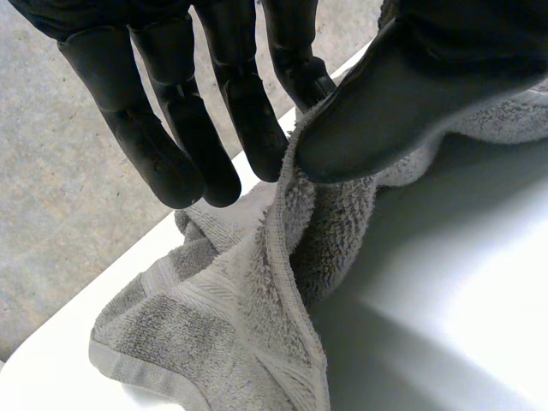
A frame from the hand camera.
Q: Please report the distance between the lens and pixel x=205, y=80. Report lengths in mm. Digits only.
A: 731
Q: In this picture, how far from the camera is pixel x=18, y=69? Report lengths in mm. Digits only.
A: 582
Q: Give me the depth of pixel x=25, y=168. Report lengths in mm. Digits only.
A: 607
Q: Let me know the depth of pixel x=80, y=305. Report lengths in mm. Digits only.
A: 598
